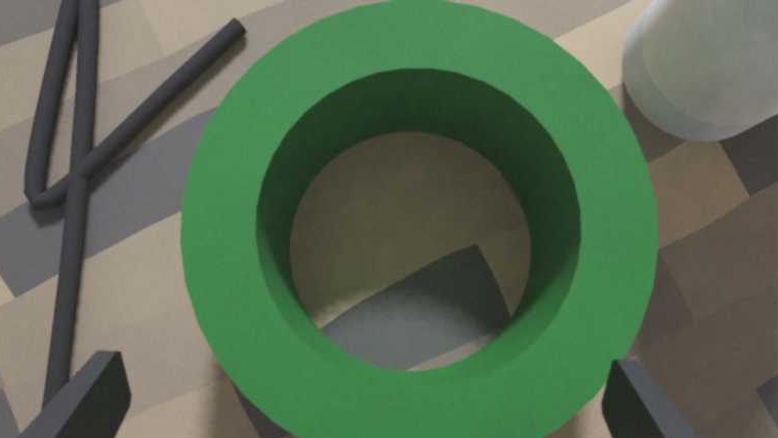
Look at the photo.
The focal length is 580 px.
Gripper needs to face the roll of tape seen at (473, 105). What's the shift across and up/down?
Answer: right: 2.7 cm and up: 3.4 cm
Compute the left/right, up/down and forward/back components of the move to the spot at pixel (265, 425), in the hand frame.
Answer: left: 3.2 cm, down: 5.7 cm and forward: 4.4 cm
distance from fingertips to the spot at pixel (674, 230)?
Answer: 12.3 cm
Give the along-axis distance from the fingertip plane to the roll of tape seen at (473, 105).
Answer: 6.9 cm
